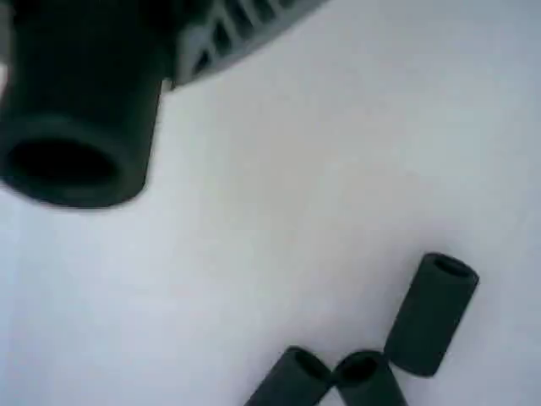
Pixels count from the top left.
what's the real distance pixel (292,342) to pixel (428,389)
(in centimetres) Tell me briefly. They're about 7.5 cm apart.
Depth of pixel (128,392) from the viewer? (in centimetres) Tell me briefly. I'd estimate 21.2 cm.
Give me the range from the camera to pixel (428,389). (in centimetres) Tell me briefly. 20.4 cm, roughly.
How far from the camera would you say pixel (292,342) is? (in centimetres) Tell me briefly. 22.0 cm or so.
